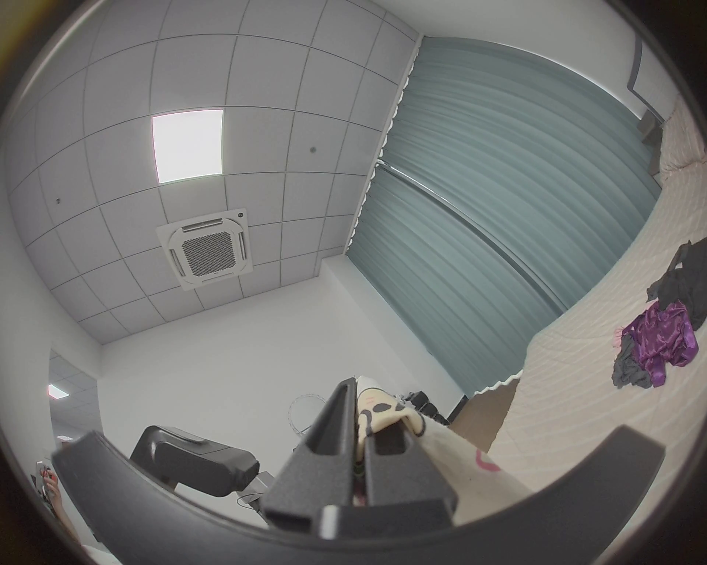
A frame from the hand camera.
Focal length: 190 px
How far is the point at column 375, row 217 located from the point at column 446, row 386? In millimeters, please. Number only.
2434
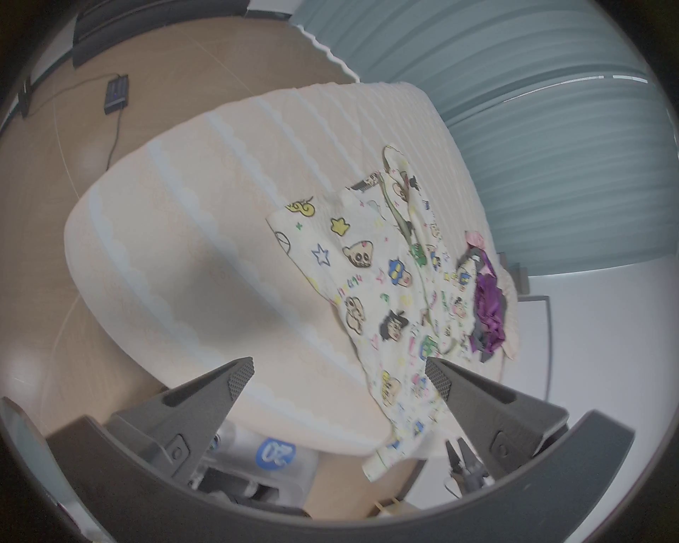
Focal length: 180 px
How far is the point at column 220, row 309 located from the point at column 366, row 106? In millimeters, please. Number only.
475
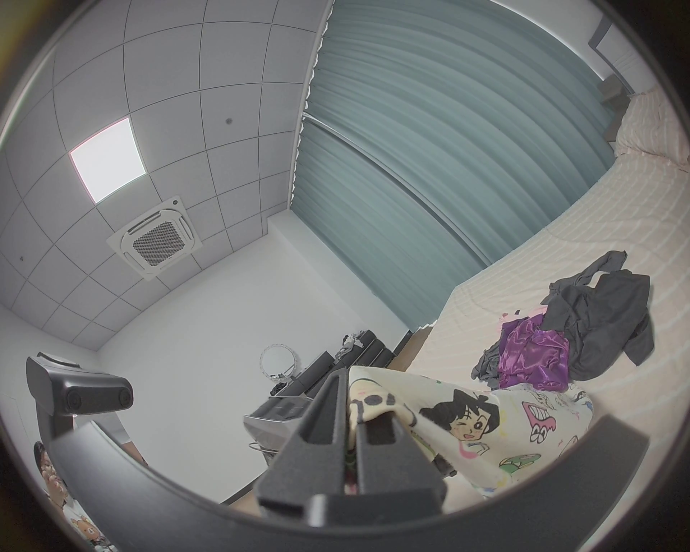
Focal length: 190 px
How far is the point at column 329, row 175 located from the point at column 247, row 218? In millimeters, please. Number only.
1412
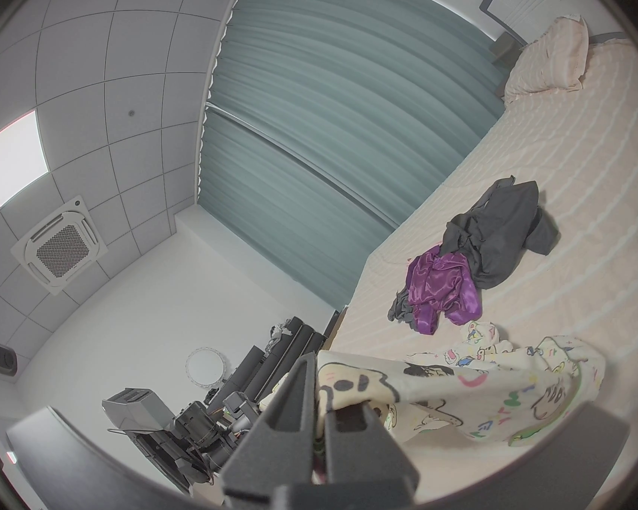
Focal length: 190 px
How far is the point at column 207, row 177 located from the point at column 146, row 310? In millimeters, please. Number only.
2020
